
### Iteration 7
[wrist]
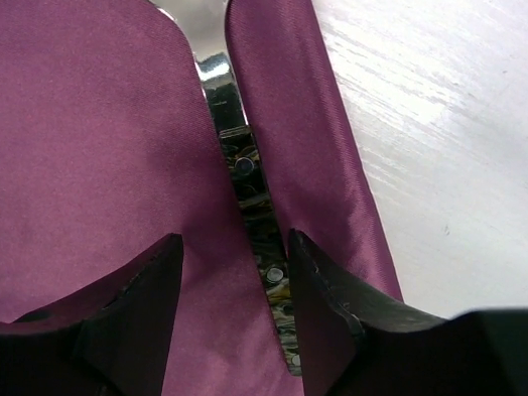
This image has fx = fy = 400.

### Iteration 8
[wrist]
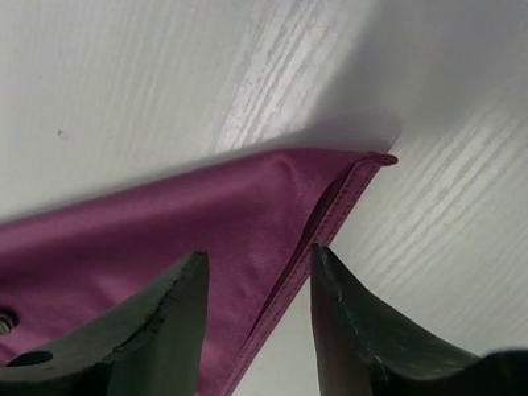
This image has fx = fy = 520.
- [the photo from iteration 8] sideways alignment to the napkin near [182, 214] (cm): 3.4 left
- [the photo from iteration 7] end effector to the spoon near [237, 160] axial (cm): 1.6
